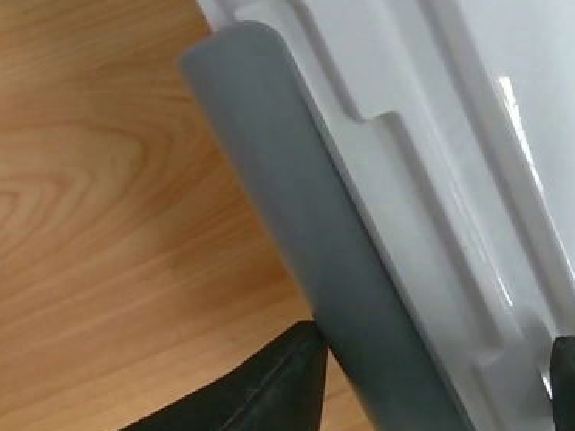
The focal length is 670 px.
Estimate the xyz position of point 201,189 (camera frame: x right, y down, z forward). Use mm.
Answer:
(-32, -10, 277)

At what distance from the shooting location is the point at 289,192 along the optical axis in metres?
0.127

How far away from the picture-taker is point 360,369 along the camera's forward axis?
0.134 m

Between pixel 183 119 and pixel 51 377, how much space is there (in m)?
0.113

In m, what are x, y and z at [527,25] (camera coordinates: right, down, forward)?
(0.046, -0.037, 0.123)

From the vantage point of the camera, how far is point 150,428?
3.60 inches

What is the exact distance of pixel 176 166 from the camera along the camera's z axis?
0.275 meters

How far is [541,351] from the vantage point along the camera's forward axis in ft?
0.436

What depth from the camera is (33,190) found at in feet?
0.896

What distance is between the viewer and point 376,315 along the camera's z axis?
0.424 ft

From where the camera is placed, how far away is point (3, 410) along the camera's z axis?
0.282 m

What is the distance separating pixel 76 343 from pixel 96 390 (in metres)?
0.020

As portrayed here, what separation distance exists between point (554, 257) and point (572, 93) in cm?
3.3

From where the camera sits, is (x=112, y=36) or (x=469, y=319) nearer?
(x=469, y=319)

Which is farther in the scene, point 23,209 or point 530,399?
point 23,209

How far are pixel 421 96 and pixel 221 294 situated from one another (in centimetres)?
17.6

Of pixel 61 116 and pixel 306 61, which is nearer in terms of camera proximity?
pixel 306 61

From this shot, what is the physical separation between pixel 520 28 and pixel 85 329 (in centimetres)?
21.4

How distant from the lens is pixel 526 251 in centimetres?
13.0

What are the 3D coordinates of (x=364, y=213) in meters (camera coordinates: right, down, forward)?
(0.015, 0.000, 0.127)

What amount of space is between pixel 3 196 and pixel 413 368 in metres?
0.193
